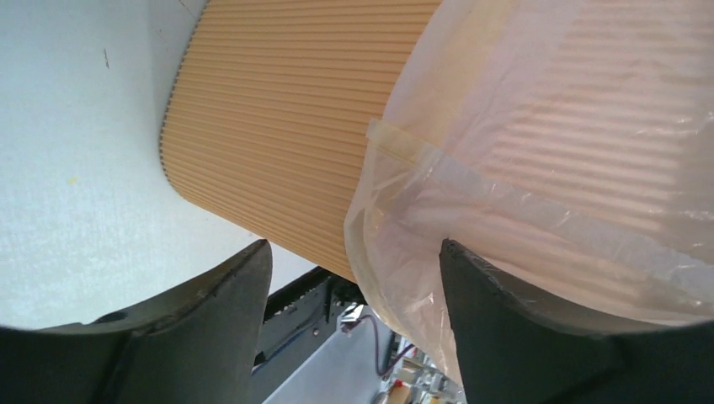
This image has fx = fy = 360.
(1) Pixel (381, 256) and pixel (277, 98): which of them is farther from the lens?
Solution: Pixel (277, 98).
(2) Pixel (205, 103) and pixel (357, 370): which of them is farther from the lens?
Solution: Pixel (357, 370).
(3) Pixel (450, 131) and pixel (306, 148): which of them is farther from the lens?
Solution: Pixel (306, 148).
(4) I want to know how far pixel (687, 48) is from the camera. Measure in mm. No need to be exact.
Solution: Approximately 128 mm.
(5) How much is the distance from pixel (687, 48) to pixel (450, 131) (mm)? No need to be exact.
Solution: Approximately 86 mm.
